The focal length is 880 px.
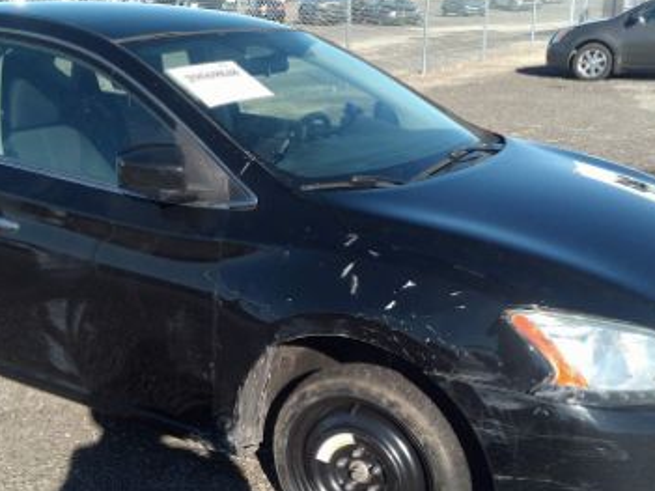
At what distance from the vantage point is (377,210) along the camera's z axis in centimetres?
276

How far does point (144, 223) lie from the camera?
115 inches

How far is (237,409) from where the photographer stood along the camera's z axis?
9.34 feet

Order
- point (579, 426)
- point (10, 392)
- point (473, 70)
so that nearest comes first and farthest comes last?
point (579, 426) → point (10, 392) → point (473, 70)

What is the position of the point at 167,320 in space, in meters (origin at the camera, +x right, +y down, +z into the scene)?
(-0.54, 0.25, 2.89)

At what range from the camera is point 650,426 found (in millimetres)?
2388

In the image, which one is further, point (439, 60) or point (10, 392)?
point (439, 60)

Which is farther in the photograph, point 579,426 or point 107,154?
point 107,154

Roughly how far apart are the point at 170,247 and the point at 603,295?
4.39 ft

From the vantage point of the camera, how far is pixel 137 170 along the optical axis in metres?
2.78

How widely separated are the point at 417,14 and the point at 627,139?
13629 mm

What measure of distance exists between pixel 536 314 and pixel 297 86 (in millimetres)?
1548

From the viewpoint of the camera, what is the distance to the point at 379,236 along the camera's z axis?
266 cm

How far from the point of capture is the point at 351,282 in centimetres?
260

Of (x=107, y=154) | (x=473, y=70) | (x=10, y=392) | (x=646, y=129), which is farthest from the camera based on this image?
(x=473, y=70)

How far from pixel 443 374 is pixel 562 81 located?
1411cm

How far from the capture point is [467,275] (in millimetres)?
2542

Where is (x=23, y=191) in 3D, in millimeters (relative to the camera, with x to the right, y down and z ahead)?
(-1097, -196, 3112)

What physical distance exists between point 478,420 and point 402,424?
244 millimetres

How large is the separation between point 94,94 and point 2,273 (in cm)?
75

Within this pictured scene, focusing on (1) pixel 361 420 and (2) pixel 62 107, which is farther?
(2) pixel 62 107

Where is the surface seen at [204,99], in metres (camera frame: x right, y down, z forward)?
(-0.43, -0.50, 3.05)

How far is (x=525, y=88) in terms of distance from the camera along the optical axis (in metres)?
14.7
